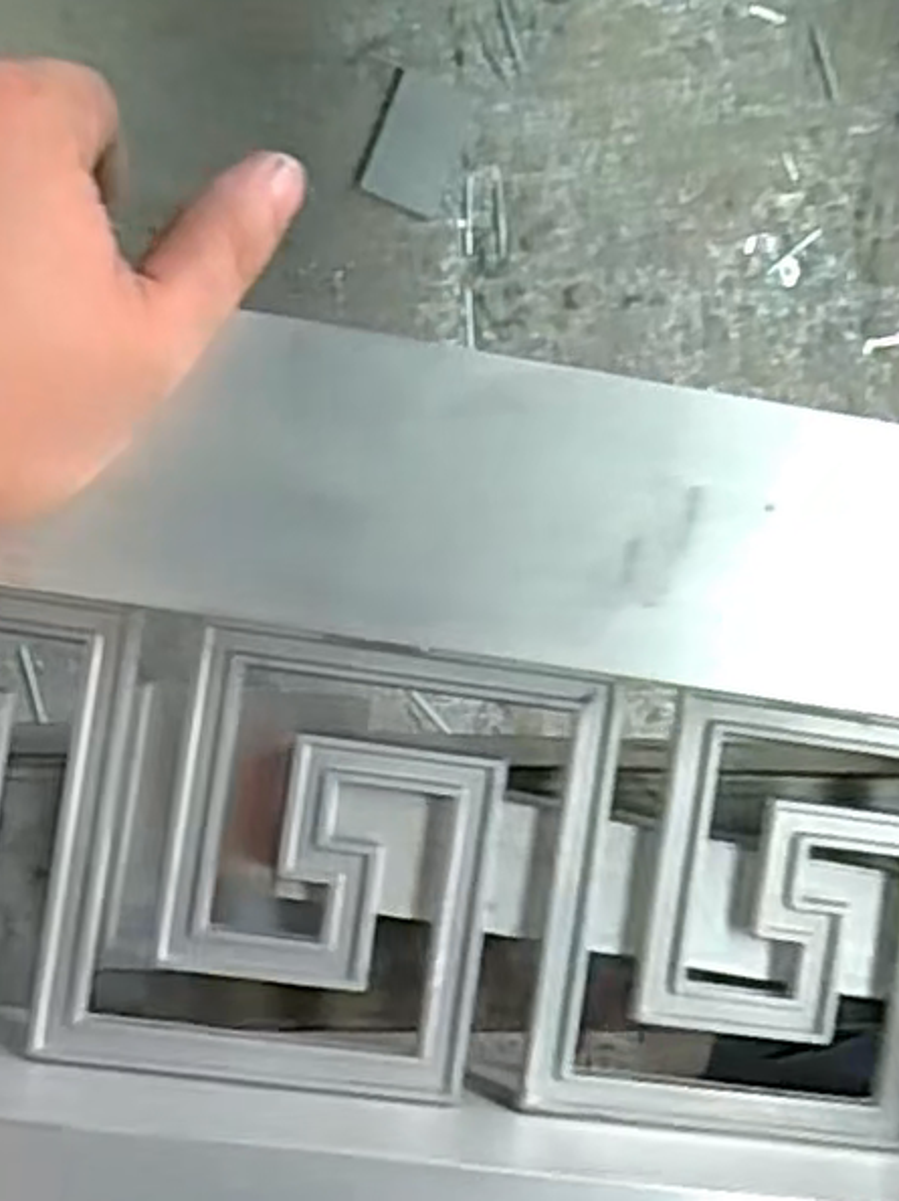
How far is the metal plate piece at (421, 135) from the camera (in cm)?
79.1
